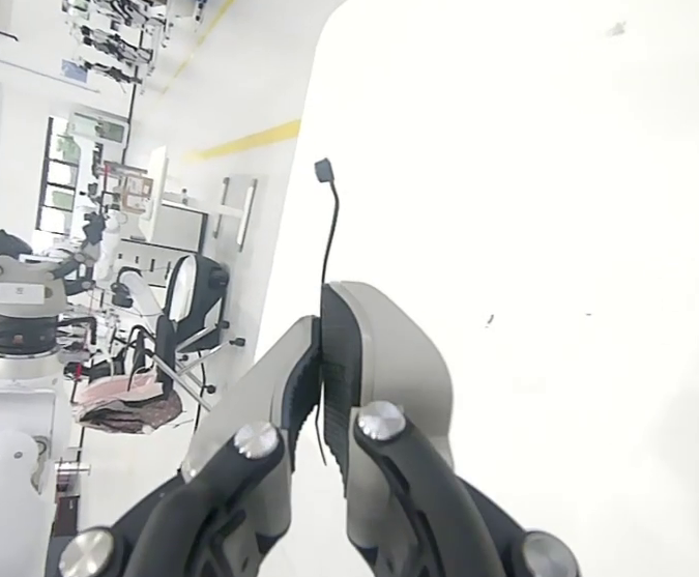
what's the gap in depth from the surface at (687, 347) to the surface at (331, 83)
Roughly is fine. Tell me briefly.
The gap is 42 centimeters.
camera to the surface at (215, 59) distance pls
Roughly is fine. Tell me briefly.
Looks like 423 centimeters.
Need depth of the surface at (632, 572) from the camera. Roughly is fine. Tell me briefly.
Somewhere near 25 centimeters.
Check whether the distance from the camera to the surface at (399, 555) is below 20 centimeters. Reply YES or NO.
YES
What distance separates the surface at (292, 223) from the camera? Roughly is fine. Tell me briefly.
It's 72 centimeters away.
